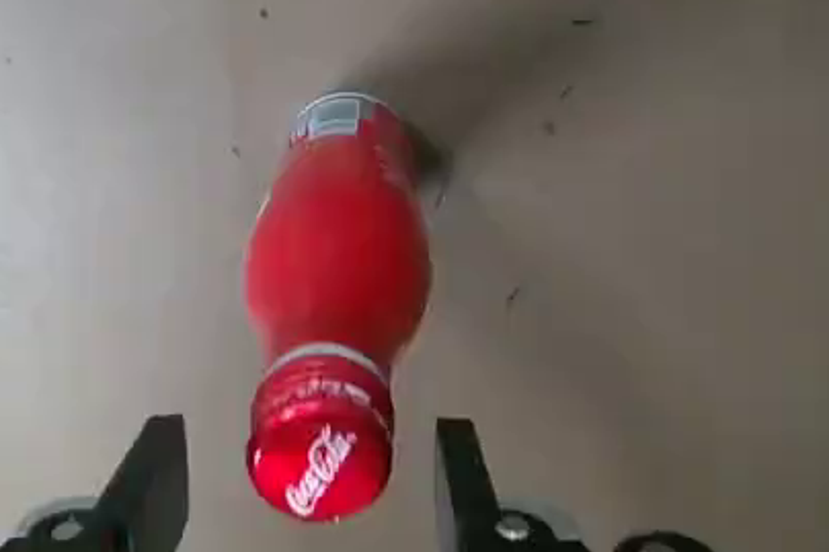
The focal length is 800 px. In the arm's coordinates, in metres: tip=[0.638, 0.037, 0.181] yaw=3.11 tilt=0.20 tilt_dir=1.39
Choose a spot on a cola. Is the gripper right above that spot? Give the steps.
Cola: at (337, 271)
Where the gripper would land: (314, 450)
Offset right in the image ≈ 0.002 m
Offset up in the image ≈ 0.020 m
Image right, in the arm's axes = (cos(yaw), sin(yaw)) = (cos(3.11), sin(3.11)) = (-1.000, 0.032)
Image up, in the arm's axes = (-sin(yaw), cos(yaw)) = (-0.032, -1.000)
Move = offset right × image right + offset up × image up = 0.002 × (-1.000, 0.032) + 0.020 × (-0.032, -1.000) = (-0.003, -0.020) m
Goal = tip + move = (0.638, 0.037) + (-0.003, -0.020) = (0.635, 0.017) m
Length of the move = √((-0.003)² + (-0.020)²) = 0.02022 m
Lined up (within 0.02 m)? 0.02022 ≥ 0.02, so no
